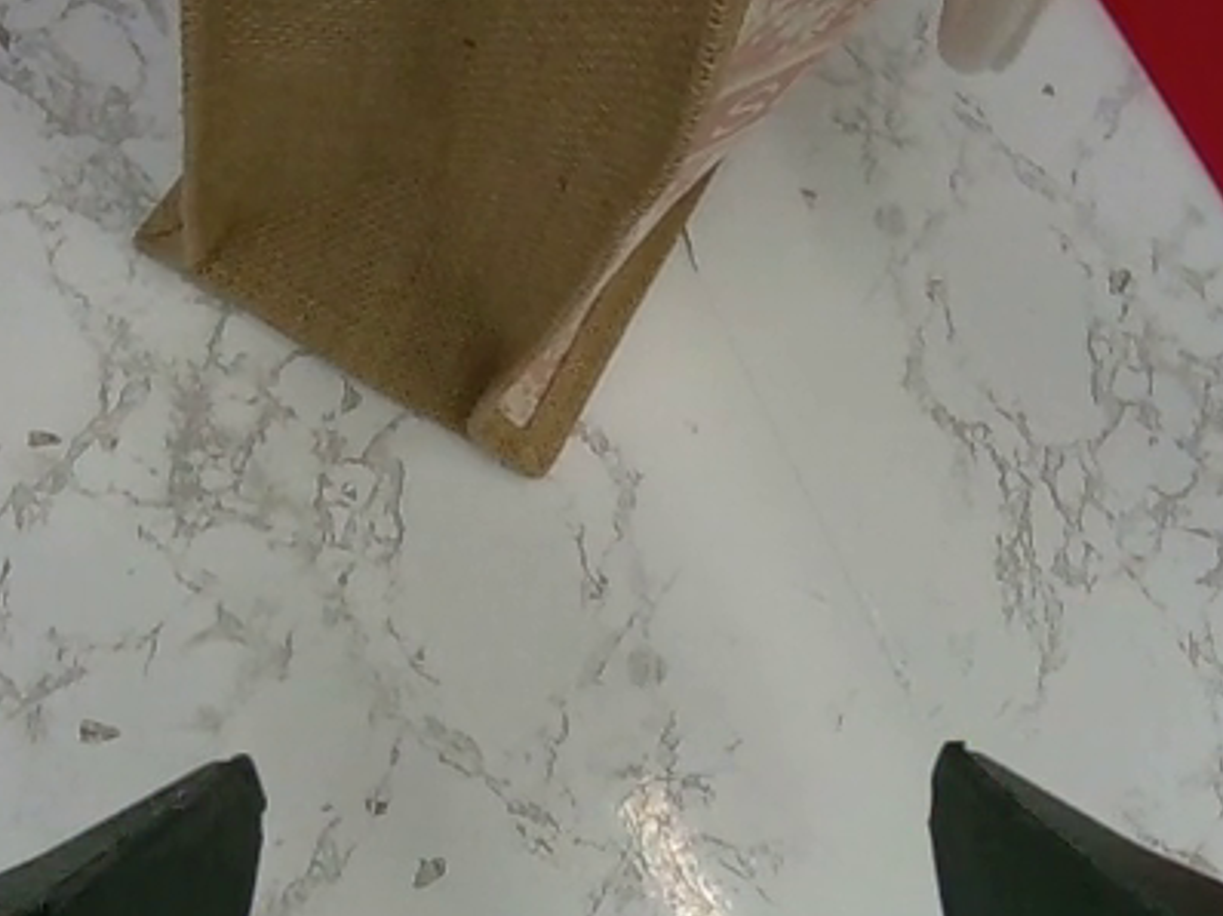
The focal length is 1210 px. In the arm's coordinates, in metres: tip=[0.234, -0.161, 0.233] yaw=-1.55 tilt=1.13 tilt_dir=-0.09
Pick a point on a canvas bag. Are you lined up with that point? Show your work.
Canvas bag: pixel (468, 106)
Where the gripper would land if it went straight down: (441, 874)
Error right in the picture ≈ -0.008 m (measured in the arm's xy plane; from this camera angle, the point appears right of the landing spot)
Error up in the picture ≈ 0.175 m
Picture right, in the arm's axes = (cos(yaw), sin(yaw)) = (cos(-1.55), sin(-1.55)) = (0.021, -1.000)
Picture up, in the arm's axes = (-sin(yaw), cos(yaw)) = (1.000, 0.021)
Move = error right × picture right + error up × picture up = -0.008 × (0.021, -1.000) + 0.175 × (1.000, 0.021) = (0.175, 0.012) m
Goal = tip + move = (0.234, -0.161) + (0.175, 0.012) = (0.409, -0.149) m
Distance to move = √(0.175² + 0.012²) = 0.175 m
Lined up (within 0.02 m)? 0.175 ≥ 0.02, so no
